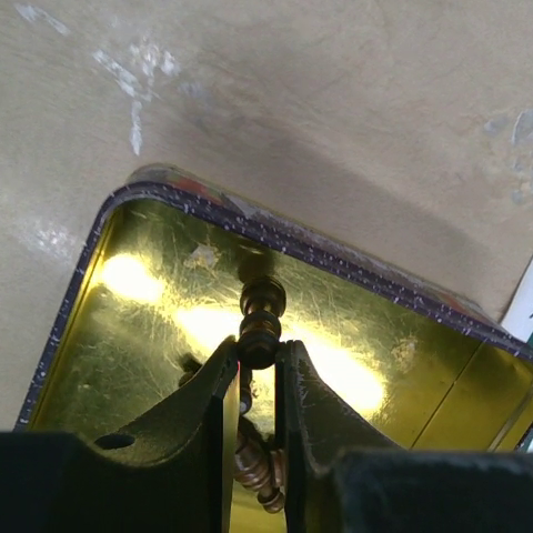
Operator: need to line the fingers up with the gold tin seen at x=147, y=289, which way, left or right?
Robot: left
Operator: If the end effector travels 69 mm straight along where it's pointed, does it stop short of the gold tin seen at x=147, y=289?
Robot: no
